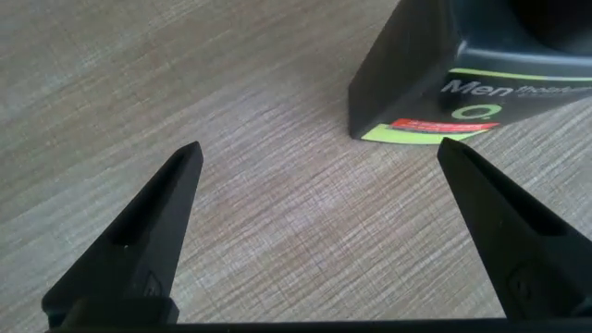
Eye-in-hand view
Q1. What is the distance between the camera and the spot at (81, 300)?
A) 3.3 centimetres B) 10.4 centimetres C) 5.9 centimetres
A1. C

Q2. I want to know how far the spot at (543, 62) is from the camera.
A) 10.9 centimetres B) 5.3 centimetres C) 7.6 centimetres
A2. C

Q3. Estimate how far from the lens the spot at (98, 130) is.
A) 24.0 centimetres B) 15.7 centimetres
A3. B

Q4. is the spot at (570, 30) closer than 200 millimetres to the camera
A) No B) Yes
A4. B

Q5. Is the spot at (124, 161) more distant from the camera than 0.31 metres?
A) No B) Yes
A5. A

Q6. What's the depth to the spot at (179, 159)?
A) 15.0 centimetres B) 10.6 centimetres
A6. B

